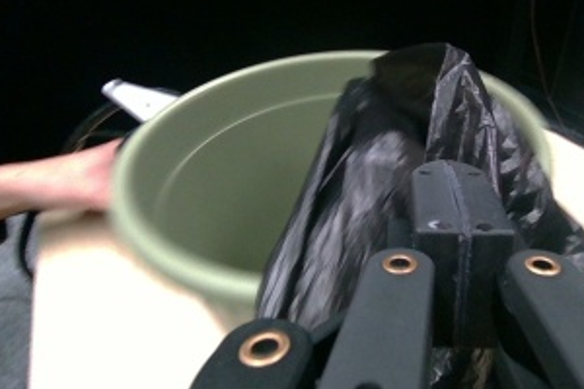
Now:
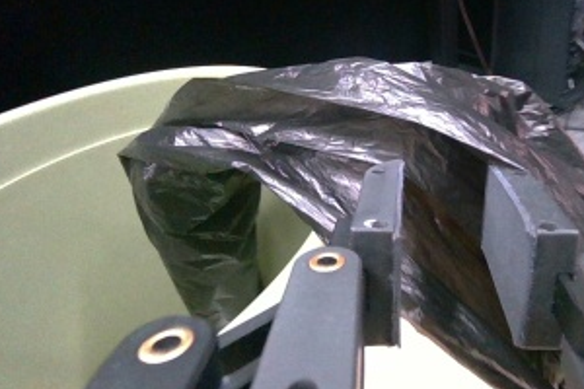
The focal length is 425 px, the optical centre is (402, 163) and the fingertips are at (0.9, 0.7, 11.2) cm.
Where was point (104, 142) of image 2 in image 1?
[289, 104]
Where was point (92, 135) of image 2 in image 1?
[283, 96]
